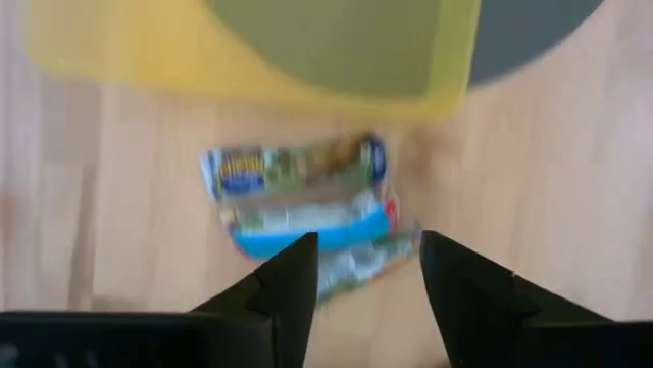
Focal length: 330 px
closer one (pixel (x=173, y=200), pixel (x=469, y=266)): Pixel (x=469, y=266).
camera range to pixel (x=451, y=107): 24.5 centimeters.
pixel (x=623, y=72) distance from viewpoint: 23.8 centimeters.
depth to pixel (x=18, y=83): 25.7 centimeters.
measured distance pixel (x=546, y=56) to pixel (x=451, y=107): 7.7 centimeters.
